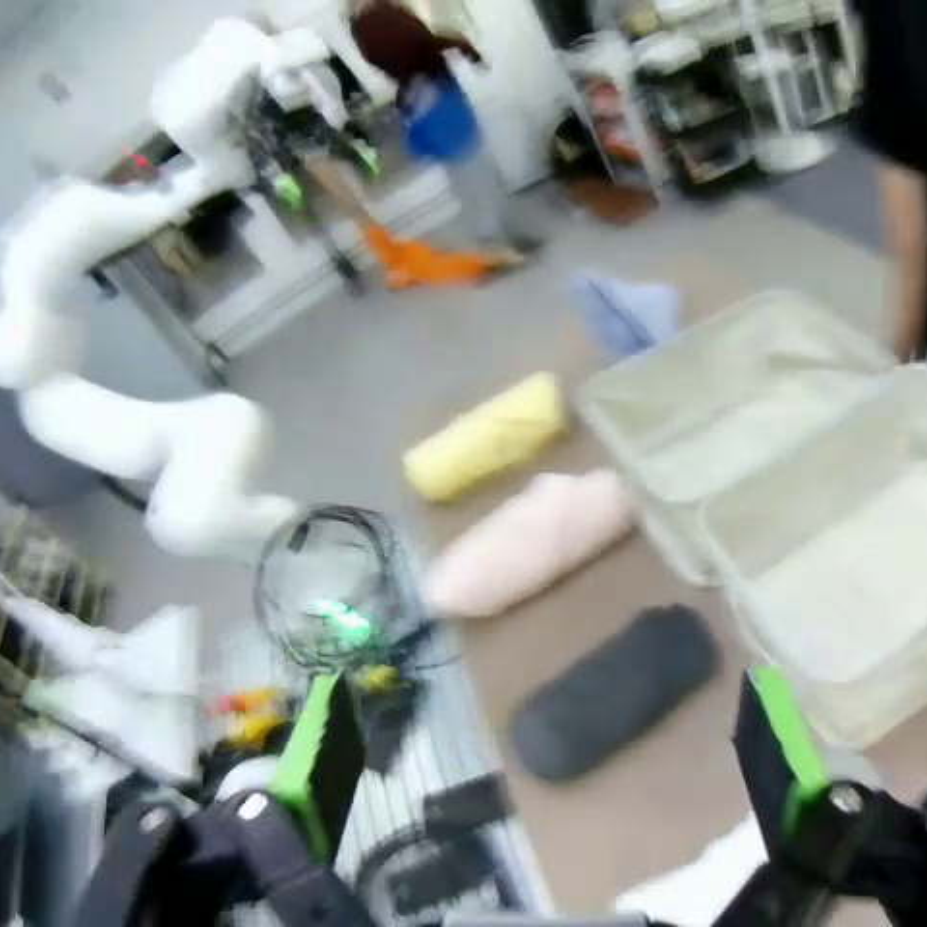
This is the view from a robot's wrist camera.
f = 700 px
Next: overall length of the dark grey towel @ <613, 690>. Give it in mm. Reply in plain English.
At its longest, the dark grey towel @ <613, 690> measures roughly 210 millimeters.
